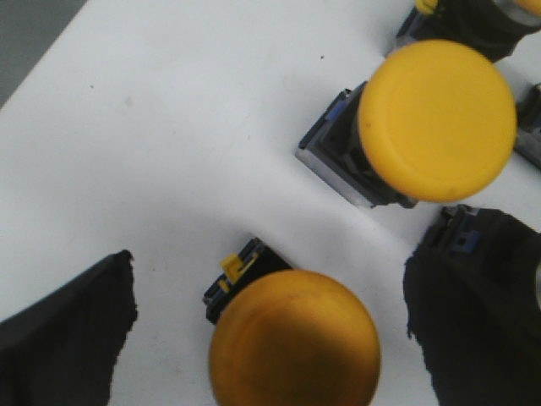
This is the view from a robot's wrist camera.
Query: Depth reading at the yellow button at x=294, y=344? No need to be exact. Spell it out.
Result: Nine centimetres.
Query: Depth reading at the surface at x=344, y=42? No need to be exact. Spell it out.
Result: Seventeen centimetres.
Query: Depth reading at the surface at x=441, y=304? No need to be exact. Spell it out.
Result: Nine centimetres.
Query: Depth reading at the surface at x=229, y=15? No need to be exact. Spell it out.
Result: Seventeen centimetres.
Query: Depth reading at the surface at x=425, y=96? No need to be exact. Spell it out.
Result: Ten centimetres.
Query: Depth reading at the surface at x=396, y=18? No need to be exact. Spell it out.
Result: Eighteen centimetres.
